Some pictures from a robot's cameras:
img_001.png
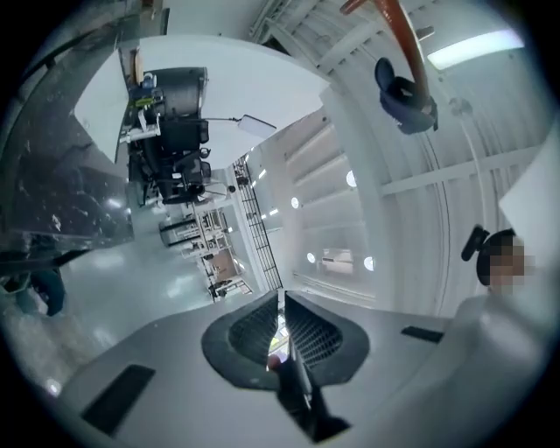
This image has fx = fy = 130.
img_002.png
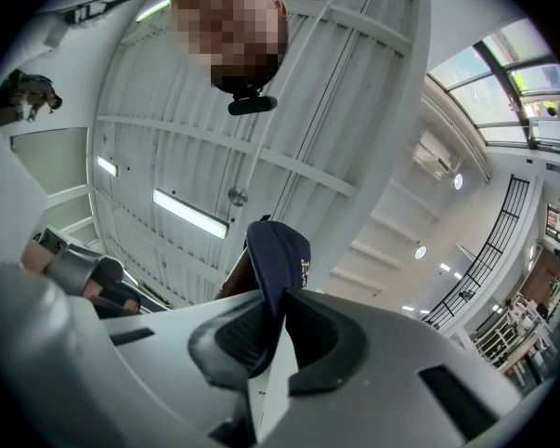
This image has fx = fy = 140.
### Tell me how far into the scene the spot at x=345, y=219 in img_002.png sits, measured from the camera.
Around 130 cm

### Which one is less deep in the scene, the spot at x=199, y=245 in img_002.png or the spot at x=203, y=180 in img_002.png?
The spot at x=203, y=180 in img_002.png

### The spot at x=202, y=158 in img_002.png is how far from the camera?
Around 152 cm

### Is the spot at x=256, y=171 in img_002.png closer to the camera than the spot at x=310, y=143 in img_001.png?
Yes

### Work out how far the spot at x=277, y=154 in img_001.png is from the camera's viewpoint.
Around 713 cm

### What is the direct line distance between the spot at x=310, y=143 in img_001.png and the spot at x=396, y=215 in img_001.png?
Around 575 cm

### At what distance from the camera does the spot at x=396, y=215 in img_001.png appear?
Around 129 cm

